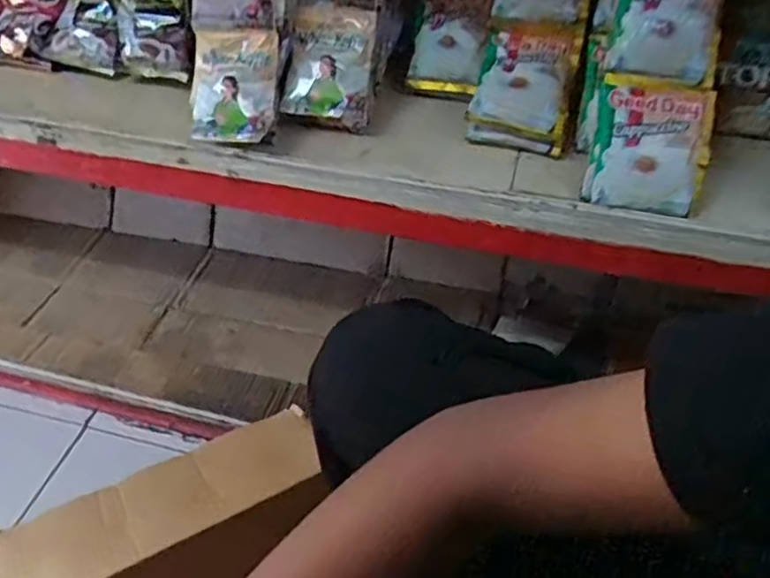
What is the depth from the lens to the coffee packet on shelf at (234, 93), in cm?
65.9
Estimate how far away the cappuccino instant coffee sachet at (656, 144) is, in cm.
59.9
